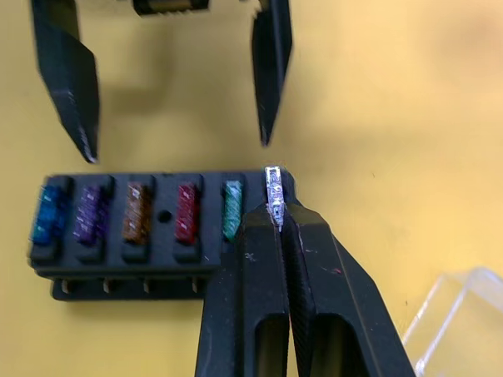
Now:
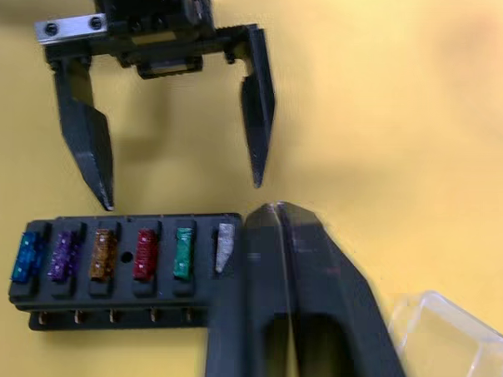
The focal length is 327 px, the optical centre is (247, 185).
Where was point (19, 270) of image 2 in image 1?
moved
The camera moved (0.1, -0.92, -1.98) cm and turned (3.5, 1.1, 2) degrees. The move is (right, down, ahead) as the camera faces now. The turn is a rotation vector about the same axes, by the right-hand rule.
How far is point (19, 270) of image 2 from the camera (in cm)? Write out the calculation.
In image 1: it moved, so can't triangulate
Estimated depth ≈ 13.6 cm
